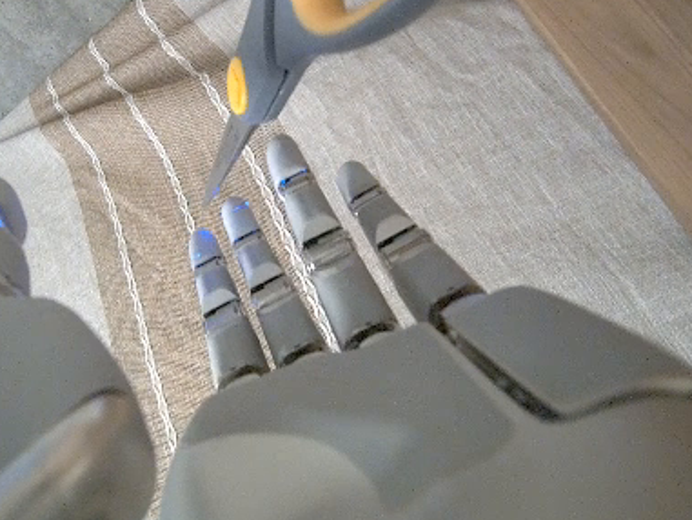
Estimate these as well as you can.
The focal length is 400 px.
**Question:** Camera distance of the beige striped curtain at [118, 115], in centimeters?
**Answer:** 54.4 centimeters

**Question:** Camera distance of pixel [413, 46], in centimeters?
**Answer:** 47.2 centimeters

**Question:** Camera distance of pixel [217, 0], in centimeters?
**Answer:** 54.9 centimeters

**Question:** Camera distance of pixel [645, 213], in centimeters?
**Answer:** 40.9 centimeters

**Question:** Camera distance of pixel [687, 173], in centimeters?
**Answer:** 36.6 centimeters

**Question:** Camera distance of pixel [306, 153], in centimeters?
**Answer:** 47.4 centimeters

